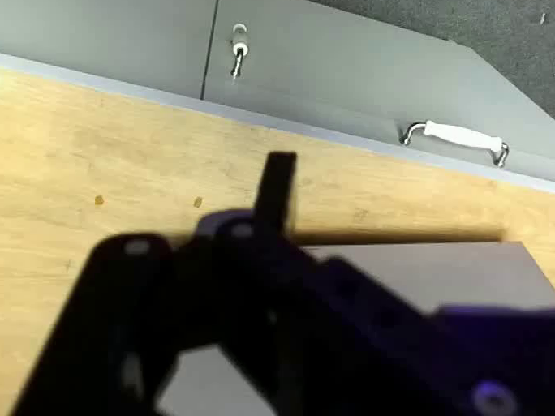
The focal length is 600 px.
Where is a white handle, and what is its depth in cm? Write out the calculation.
Position in the image: (462, 137)
Endpoints: (404, 129), (509, 153)
Size in the image = sqrt((509 - 404)**2 + (153 - 129)**2) = 108 px
Actual size ~ 14.0 cm
Distance = focal length * actual size / size in the image = 600 * 14.0 / 108 = 77.8 cm
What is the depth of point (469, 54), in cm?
147.0
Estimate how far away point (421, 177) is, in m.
0.665
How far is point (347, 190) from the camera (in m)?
0.660
